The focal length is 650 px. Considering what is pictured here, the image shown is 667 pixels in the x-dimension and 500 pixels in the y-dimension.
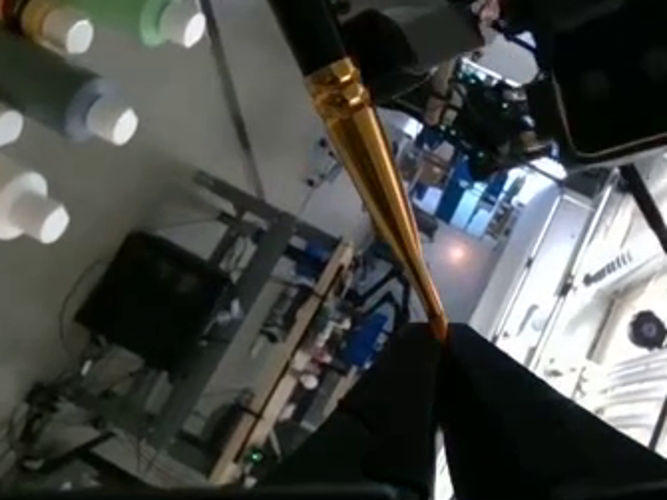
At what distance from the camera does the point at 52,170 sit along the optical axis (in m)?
2.15

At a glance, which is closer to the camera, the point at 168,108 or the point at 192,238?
the point at 168,108

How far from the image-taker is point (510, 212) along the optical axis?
4651 millimetres

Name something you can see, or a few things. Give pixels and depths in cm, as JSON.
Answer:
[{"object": "gold ferrule", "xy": [339, 88], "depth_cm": 9.3}]

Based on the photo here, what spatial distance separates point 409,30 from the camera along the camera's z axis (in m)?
0.18

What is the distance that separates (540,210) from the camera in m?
4.63

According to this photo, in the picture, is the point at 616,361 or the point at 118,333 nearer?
the point at 118,333

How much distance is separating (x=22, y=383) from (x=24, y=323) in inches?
12.78

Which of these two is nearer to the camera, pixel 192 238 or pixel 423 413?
pixel 423 413

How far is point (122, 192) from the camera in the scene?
261.7 cm

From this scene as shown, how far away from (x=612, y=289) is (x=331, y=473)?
4.83 metres

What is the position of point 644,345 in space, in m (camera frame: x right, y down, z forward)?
(2.091, 0.642, 4.194)

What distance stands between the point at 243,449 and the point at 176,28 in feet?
8.41

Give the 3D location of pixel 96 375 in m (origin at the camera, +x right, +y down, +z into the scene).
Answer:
(-1.049, 0.559, 2.998)

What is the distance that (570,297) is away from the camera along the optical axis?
4.48 m

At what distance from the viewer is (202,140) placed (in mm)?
3059

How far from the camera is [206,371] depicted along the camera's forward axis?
9.249 ft

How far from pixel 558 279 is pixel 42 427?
3.33m
